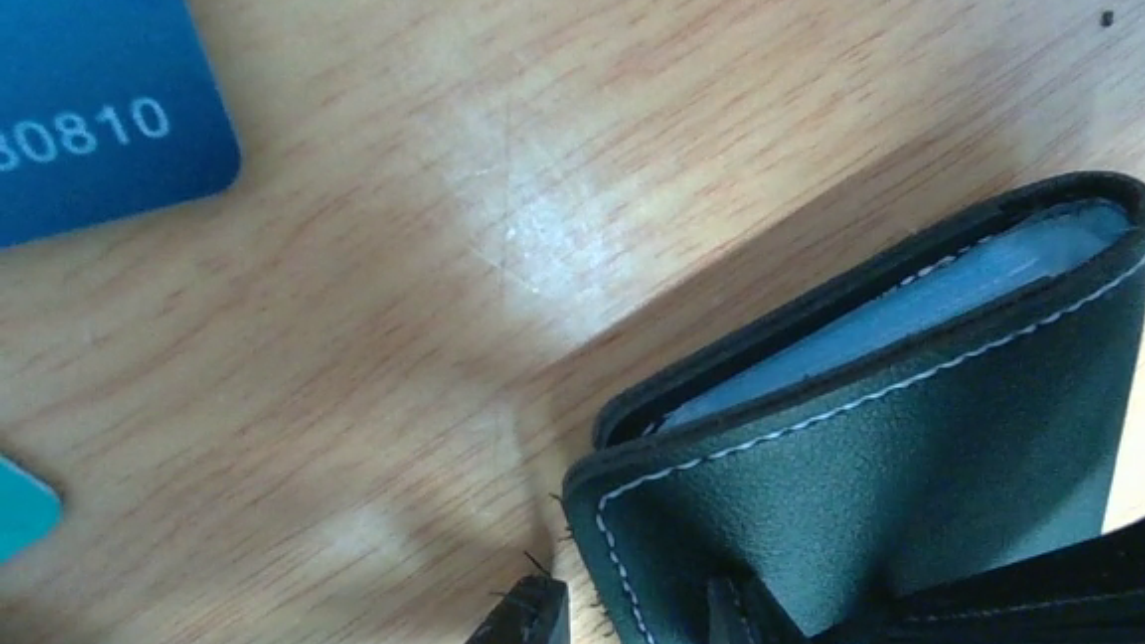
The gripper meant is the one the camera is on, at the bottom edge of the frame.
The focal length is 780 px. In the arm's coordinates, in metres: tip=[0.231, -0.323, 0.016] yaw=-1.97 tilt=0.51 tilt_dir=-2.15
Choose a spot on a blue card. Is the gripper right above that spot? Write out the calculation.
Blue card: at (116, 130)
Where the gripper would land: (635, 617)
Error right in the picture ≈ -0.038 m
Error up in the picture ≈ 0.063 m
Picture right, in the arm's axes = (cos(yaw), sin(yaw)) = (cos(-1.97), sin(-1.97)) = (-0.389, -0.921)
Picture up, in the arm's axes = (-sin(yaw), cos(yaw)) = (0.921, -0.389)
Move = error right × picture right + error up × picture up = -0.038 × (-0.389, -0.921) + 0.063 × (0.921, -0.389) = (0.073, 0.010) m
New position = tip + move = (0.231, -0.323) + (0.073, 0.010) = (0.304, -0.313) m
Distance to move = √(0.073² + 0.010²) = 0.074 m
Lined up (within 0.02 m)? 0.074 ≥ 0.02, so no
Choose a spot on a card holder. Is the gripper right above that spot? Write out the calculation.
Card holder: at (907, 432)
Where the gripper would land: (635, 617)
Error right in the picture ≈ 0.029 m
Error up in the picture ≈ 0.025 m
Picture right, in the arm's axes = (cos(yaw), sin(yaw)) = (cos(-1.97), sin(-1.97)) = (-0.389, -0.921)
Picture up, in the arm's axes = (-sin(yaw), cos(yaw)) = (0.921, -0.389)
Move = error right × picture right + error up × picture up = 0.029 × (-0.389, -0.921) + 0.025 × (0.921, -0.389) = (0.012, -0.036) m
New position = tip + move = (0.231, -0.323) + (0.012, -0.036) = (0.243, -0.359) m
Distance to move = √(0.012² + (-0.036)²) = 0.038 m
Lined up (within 0.02 m)? 0.038 ≥ 0.02, so no
